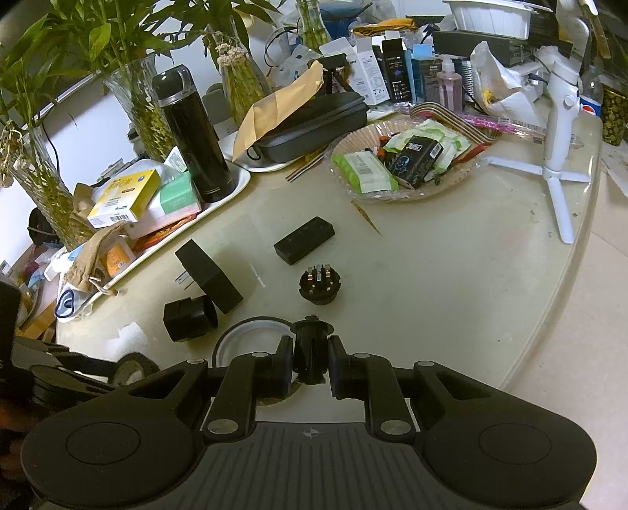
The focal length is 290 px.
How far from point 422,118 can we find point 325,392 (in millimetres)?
474

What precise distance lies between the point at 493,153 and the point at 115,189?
0.638 meters

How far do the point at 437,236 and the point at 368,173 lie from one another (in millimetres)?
124

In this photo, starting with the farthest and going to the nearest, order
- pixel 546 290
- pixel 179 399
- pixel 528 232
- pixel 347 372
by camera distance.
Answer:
pixel 528 232, pixel 546 290, pixel 347 372, pixel 179 399

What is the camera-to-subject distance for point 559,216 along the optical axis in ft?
0.868

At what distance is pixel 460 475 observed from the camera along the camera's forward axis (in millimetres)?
38

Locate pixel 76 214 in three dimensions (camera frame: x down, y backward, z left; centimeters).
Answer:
(-11.2, -42.2, 44.6)

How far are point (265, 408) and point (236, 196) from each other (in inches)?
14.24

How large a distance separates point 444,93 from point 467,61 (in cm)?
10.1

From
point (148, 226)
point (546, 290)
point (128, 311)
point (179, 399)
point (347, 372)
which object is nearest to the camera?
point (179, 399)

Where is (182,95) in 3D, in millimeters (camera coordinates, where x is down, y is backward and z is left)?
(-259, -343, 186)

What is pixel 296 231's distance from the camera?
351mm

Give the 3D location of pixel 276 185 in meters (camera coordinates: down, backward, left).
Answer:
(-0.143, -0.469, 0.056)

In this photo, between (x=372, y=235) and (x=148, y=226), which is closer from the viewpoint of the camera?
(x=372, y=235)

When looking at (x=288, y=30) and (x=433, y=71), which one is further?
(x=288, y=30)

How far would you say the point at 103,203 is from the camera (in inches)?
15.55

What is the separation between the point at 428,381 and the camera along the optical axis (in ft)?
0.243

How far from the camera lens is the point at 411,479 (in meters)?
0.039

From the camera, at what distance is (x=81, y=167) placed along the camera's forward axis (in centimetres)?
76.9

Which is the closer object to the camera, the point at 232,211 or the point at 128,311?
the point at 128,311

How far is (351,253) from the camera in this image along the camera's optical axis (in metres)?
0.327

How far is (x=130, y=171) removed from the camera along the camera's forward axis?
44.9cm

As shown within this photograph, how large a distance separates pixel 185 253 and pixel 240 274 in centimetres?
7.1
